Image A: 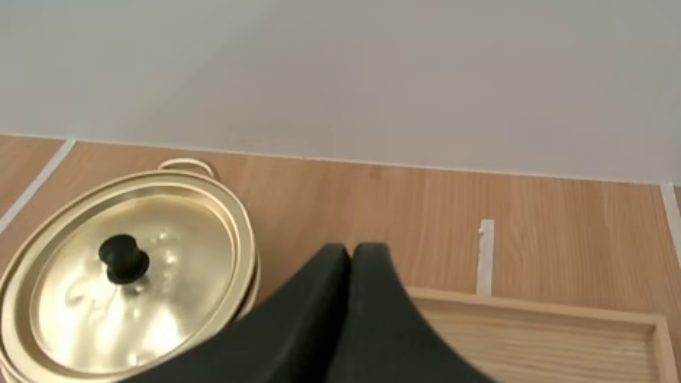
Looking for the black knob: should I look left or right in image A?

left

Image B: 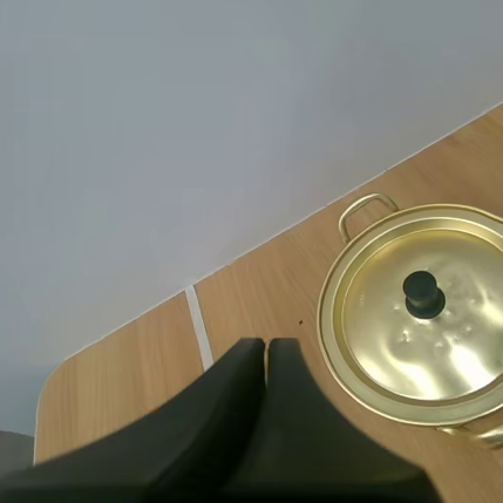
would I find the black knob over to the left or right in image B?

right

